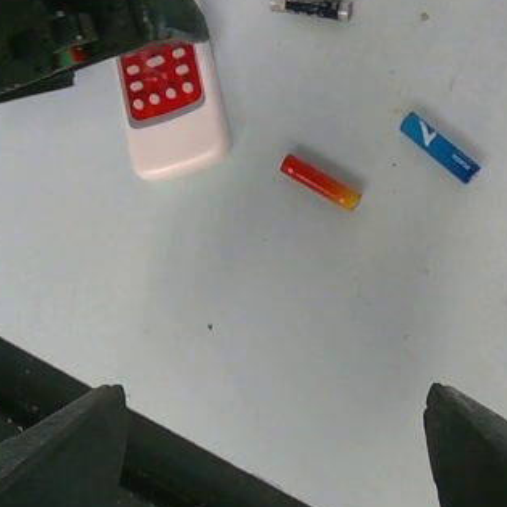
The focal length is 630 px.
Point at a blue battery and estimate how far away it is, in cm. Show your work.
Location: (441, 148)
Opposite edges: (404, 118), (473, 176)
Apparent span = √((473 - 404)² + (176 - 118)²) = 90 px
Real span ≈ 4.3 cm
Depth = focal length · real span / apparent span = 630 · 4.3 / 90 = 30.1 cm
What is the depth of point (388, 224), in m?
0.31
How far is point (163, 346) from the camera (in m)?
0.35
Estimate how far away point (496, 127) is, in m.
0.30
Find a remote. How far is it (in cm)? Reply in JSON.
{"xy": [173, 98], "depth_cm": 32.5}
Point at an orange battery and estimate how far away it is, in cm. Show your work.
Location: (321, 179)
Opposite edges: (284, 162), (357, 203)
Apparent span = √((357 - 284)² + (203 - 162)²) = 84 px
Real span ≈ 4.2 cm
Depth = focal length · real span / apparent span = 630 · 4.2 / 84 = 31.5 cm
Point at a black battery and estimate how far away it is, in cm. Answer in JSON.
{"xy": [313, 4], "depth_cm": 31.3}
